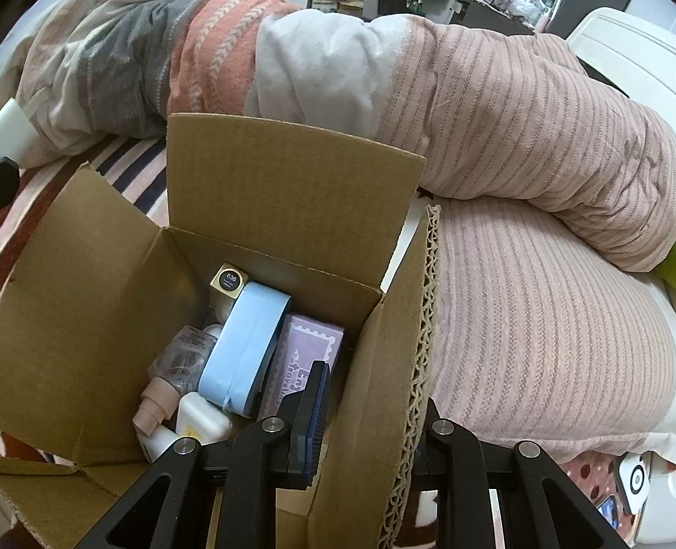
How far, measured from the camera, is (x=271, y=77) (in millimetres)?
228

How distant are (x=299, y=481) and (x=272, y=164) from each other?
0.400 feet

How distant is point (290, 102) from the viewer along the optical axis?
0.792 ft

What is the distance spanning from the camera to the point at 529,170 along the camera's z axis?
0.224 m

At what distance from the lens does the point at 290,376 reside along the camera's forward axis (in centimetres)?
16.2

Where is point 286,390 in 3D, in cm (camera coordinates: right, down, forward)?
(-3.1, 6.8, 16.0)

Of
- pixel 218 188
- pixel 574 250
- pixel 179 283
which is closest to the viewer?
pixel 218 188

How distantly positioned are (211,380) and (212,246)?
76 millimetres

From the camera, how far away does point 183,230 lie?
6.14 inches

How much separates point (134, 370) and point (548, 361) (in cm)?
27.0

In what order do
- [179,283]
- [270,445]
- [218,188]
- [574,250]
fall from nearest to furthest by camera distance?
[270,445]
[218,188]
[179,283]
[574,250]

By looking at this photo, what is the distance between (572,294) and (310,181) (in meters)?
0.228

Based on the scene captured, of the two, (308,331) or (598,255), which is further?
(598,255)

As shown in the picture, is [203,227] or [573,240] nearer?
[203,227]

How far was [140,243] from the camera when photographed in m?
0.144

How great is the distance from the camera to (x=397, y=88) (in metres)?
0.211

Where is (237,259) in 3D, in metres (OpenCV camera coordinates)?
(-0.059, -0.010, 0.164)

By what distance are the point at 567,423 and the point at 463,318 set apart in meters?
0.121

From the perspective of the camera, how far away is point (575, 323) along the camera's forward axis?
0.557 ft

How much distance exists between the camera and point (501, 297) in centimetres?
20.1

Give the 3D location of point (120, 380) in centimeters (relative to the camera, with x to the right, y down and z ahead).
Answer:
(-12.5, 5.7, 12.3)

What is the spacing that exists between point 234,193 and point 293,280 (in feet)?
0.194
